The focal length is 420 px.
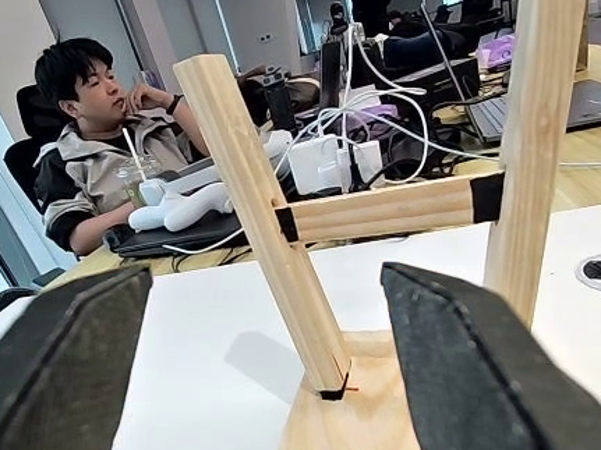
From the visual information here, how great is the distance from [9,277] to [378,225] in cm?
187.9

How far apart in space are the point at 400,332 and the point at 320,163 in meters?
0.557

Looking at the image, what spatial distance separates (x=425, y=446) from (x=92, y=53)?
4.279 ft

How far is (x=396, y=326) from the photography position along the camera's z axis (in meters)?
0.096

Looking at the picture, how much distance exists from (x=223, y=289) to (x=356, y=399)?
0.265 m

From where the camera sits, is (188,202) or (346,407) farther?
(188,202)

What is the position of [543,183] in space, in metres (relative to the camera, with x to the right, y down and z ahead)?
(0.104, -0.018, 0.194)

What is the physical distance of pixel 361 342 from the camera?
0.292 m

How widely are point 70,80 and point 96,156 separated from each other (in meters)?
0.209

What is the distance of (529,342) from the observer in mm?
65

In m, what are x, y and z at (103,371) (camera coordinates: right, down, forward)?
(-0.036, 0.027, 0.073)

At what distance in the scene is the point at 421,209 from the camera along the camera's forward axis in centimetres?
22.4

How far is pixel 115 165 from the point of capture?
3.719 feet

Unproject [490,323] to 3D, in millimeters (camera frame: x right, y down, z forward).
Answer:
(29, 16, 68)

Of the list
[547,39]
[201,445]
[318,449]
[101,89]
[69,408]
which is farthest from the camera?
[101,89]

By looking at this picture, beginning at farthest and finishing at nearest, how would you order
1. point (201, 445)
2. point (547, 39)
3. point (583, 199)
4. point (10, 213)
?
point (10, 213), point (583, 199), point (201, 445), point (547, 39)

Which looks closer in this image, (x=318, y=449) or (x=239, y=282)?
(x=318, y=449)

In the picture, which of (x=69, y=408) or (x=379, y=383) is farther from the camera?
(x=379, y=383)

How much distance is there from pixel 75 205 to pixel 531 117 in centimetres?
109.3

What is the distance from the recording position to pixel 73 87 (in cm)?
111.6

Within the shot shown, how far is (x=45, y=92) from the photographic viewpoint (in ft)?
3.725

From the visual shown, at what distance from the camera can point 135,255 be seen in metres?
0.678

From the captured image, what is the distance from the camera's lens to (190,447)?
270 millimetres
